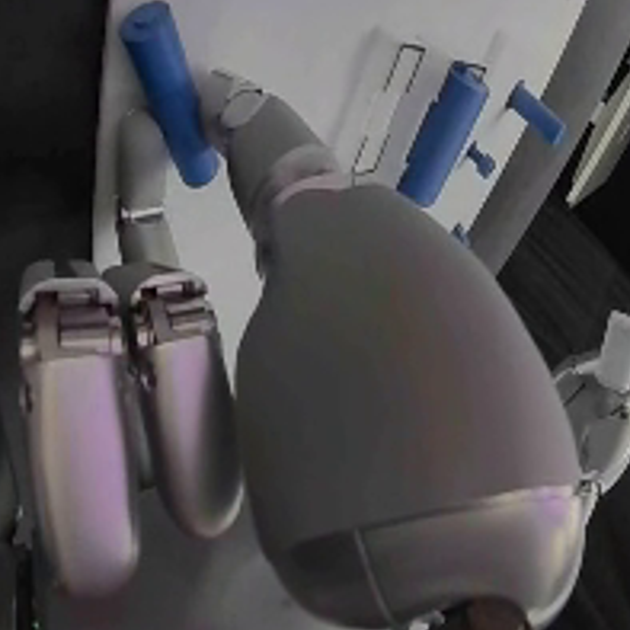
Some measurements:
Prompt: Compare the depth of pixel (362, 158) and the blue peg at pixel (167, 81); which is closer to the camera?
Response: The blue peg at pixel (167, 81).

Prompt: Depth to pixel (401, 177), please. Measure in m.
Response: Estimated at 0.217 m.

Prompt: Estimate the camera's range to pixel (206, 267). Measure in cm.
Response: Looks like 18.3 cm.

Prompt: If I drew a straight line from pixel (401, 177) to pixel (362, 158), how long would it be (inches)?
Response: They're about 1.3 in apart.

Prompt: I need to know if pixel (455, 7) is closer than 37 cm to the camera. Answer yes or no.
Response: Yes.

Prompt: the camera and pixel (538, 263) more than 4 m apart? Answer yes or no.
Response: No.

